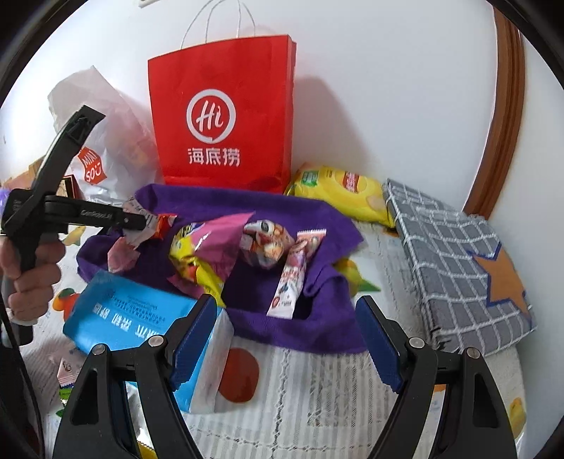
Question: the spot at pixel column 192, row 171 or the spot at pixel column 198, row 90 nearer to camera
Answer: the spot at pixel column 198, row 90

Question: the spot at pixel column 177, row 315 or the spot at pixel column 384, row 202 nearer to camera
Answer: the spot at pixel column 177, row 315

Question: the spot at pixel column 319, row 393 or the spot at pixel column 306, row 358 nearer to camera
Answer: the spot at pixel column 319, row 393

Question: How far is the spot at pixel column 354, row 227 from where the picture was taken?
Answer: approx. 29.1 cm

Question: Could you work out the distance between the spot at pixel column 198, row 90 and the spot at pixel column 354, row 227?
Answer: approx. 29.8 cm

